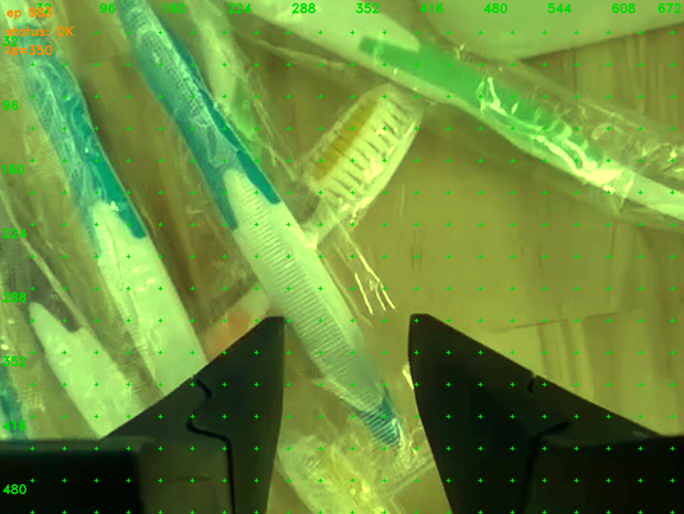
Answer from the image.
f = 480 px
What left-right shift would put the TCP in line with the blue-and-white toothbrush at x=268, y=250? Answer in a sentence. Measured left/right from the fingertips, the blue-and-white toothbrush at x=268, y=250 sits 2.0 centimeters to the left.
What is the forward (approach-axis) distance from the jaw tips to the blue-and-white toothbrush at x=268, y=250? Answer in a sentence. The forward offset of the blue-and-white toothbrush at x=268, y=250 from the gripper's fingertips along the approach axis is 0.7 centimeters.
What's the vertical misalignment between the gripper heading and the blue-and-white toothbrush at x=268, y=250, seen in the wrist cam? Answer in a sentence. Looking through the wrist camera, the vertical separation between the gripper's forward line and the blue-and-white toothbrush at x=268, y=250 is 1.7 centimeters up.
